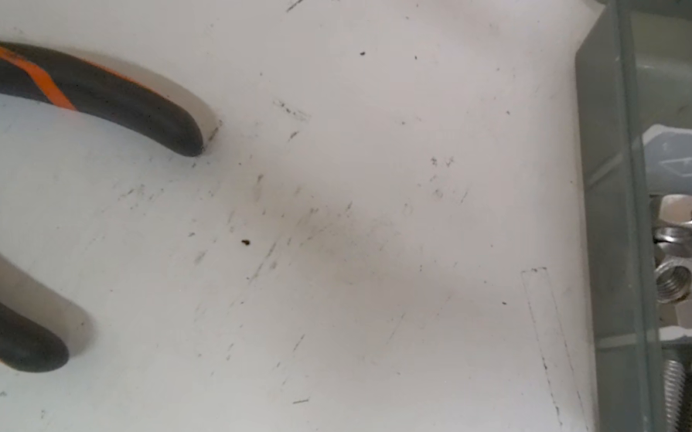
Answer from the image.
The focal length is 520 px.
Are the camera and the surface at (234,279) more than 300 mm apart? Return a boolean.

false

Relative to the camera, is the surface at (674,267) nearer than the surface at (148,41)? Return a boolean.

true

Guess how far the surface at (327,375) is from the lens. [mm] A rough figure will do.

194 mm

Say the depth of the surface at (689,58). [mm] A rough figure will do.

230 mm

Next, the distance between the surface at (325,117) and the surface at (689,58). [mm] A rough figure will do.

173 mm

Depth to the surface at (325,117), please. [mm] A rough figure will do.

223 mm

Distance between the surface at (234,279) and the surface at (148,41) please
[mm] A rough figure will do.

91 mm

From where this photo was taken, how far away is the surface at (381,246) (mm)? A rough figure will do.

209 mm

